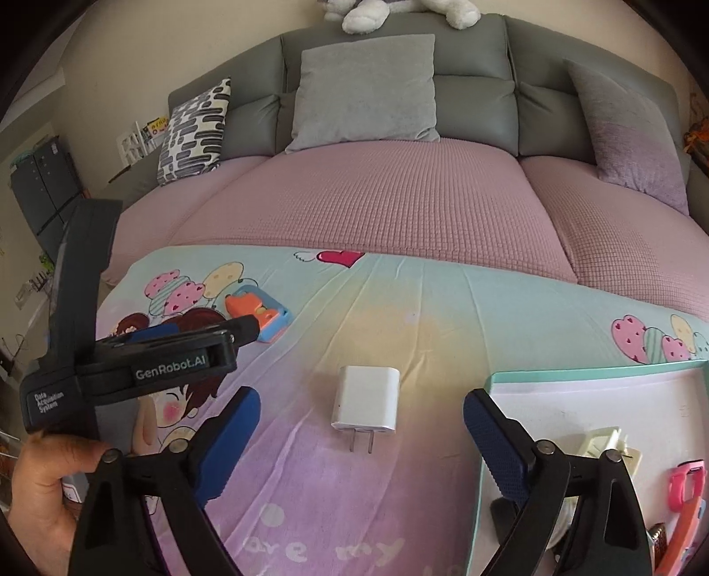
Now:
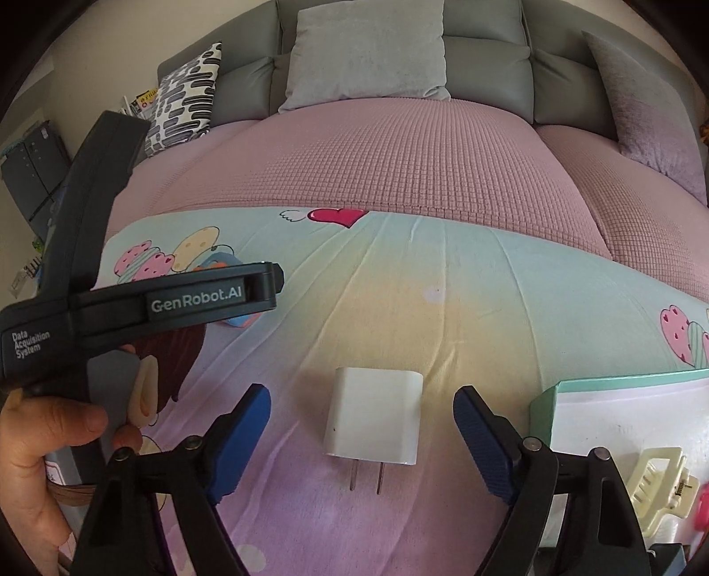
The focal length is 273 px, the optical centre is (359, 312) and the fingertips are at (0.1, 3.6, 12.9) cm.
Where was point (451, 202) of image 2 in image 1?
[432, 243]
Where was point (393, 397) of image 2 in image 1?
[379, 386]
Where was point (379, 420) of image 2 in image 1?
[369, 400]
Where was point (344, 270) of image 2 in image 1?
[346, 300]
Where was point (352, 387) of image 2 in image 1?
[351, 379]
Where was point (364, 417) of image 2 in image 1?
[359, 400]
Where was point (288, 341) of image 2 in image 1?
[305, 351]
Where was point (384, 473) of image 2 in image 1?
[374, 440]
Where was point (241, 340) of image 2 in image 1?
[268, 352]
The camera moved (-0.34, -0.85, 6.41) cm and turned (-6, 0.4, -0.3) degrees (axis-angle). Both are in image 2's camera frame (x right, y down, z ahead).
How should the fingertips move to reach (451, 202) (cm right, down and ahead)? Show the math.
Match in image 1: (432, 243)
Lens distortion: too large to triangulate
Depth by eye: about 23.6 cm
Right of the camera: about 8.9 cm
Down from the camera: about -10.6 cm
Offset = (right, down, depth) - fingertips = (8.9, -10.6, 23.6) - (0.1, 3.6, 12.9) = (8.8, -14.2, 10.7) cm
If I closed now, would that point be between the fingertips? no
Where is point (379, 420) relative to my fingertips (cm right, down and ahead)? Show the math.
Match in image 1: (369, 400)
Lens distortion: small
Corrected for the turn = (369, 400) rotated by (6, -0.4, 0.3) degrees = (366, 369)
Shift in y = 369 - 420 = -51 px
Pixels from centre = 369 - 312 = 57 px
Depth = (focal length * move down - pixels from centre * move ahead) / shift = (273 * (-0.85) - 57 * 6.41) / (-51) = (-232.05 - 365.37) / (-51) = -597.42 / (-51) = 11.7 cm
Right of the camera: about 0.9 cm
Down from the camera: about 4.9 cm
Offset = (right, down, depth) - fingertips = (0.9, 4.9, 11.7) - (0.1, 3.6, 12.9) = (0.8, 1.3, -1.2) cm
If I closed now, would that point be between the fingertips? yes
